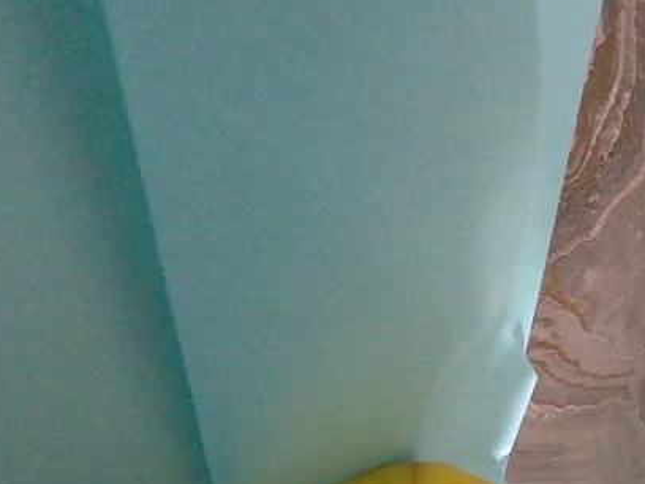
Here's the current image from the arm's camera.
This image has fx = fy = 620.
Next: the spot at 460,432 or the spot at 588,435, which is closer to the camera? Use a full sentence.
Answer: Of the two, the spot at 460,432 and the spot at 588,435, the one nearest the camera is the spot at 460,432.
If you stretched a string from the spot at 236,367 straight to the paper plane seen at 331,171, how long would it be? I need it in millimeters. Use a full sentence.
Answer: As the crow flies, the spot at 236,367 to the paper plane seen at 331,171 is 23 mm.
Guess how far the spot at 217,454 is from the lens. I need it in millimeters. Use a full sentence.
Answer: In camera coordinates, the spot at 217,454 has a depth of 70 mm.
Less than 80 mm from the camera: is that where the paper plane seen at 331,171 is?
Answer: Yes
